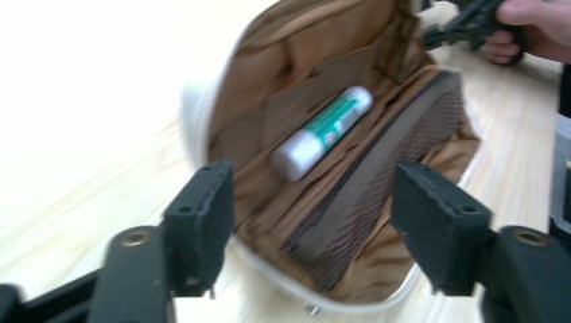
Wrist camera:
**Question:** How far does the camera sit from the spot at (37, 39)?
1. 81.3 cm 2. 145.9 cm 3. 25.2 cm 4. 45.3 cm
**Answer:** 3

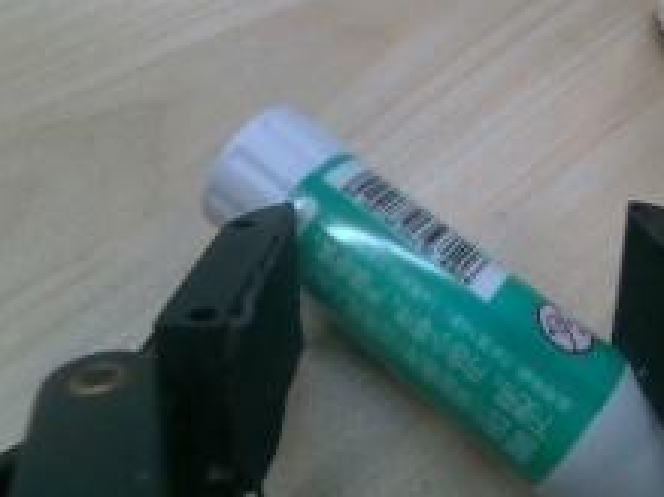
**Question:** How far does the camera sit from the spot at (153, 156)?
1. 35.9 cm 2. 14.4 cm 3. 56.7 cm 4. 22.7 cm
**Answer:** 2

